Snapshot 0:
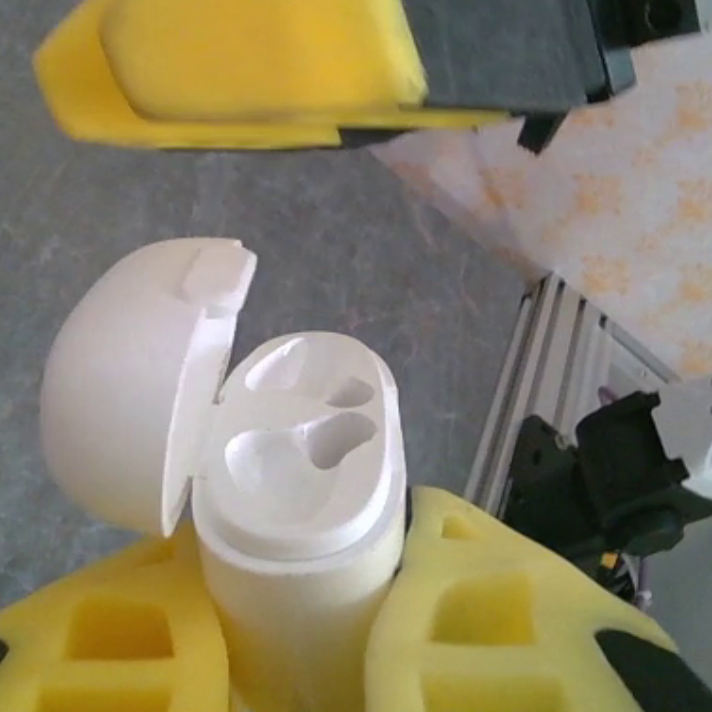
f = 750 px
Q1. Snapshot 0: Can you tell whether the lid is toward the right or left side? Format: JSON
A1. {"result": "left"}

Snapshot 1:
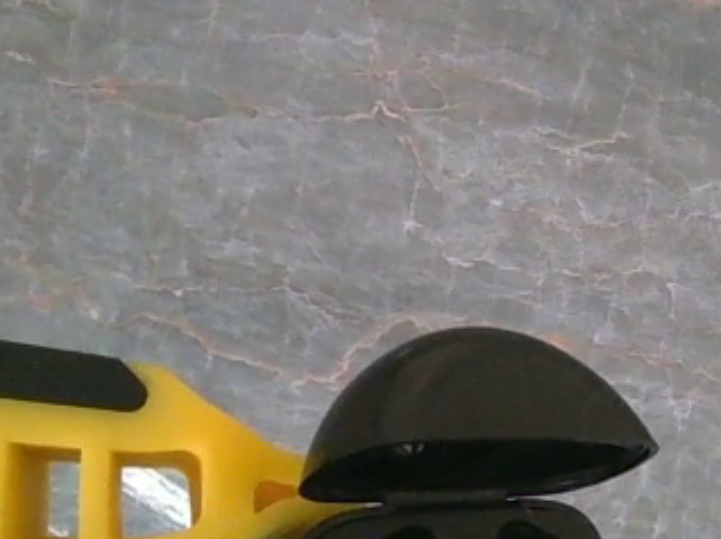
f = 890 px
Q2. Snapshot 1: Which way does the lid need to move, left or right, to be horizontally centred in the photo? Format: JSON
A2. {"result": "left"}

